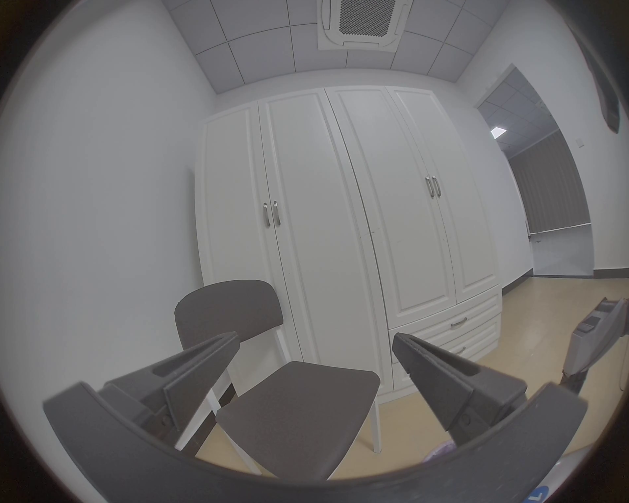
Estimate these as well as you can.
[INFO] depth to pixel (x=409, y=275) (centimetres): 70.3
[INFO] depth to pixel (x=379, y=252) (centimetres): 71.1
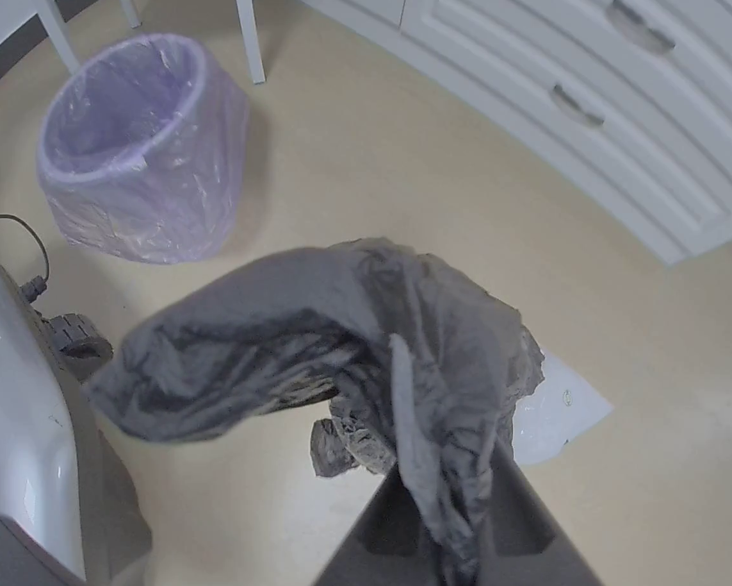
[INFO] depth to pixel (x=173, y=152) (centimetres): 32.2
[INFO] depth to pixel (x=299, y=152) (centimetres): 57.9
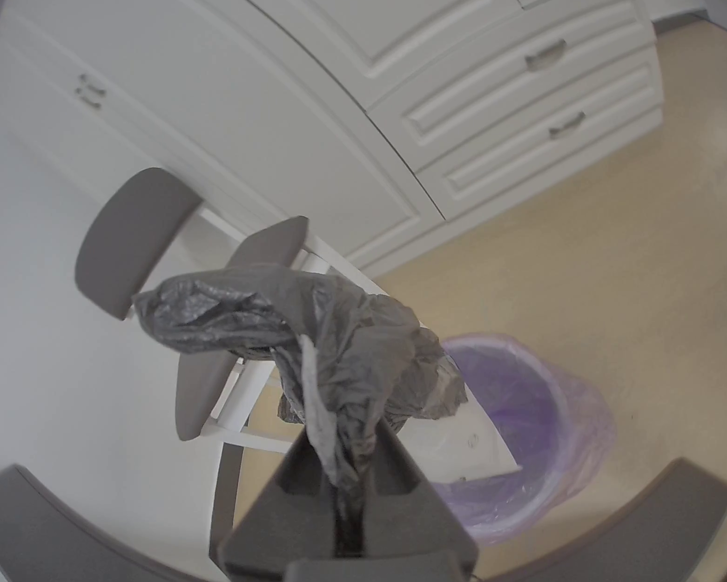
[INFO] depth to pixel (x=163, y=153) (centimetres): 44.0
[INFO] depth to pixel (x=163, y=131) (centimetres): 39.6
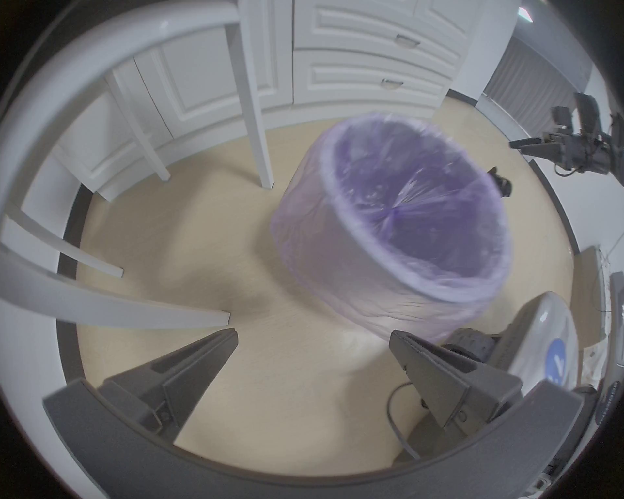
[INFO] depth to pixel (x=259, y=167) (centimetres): 34.9
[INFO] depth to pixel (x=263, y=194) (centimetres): 40.9
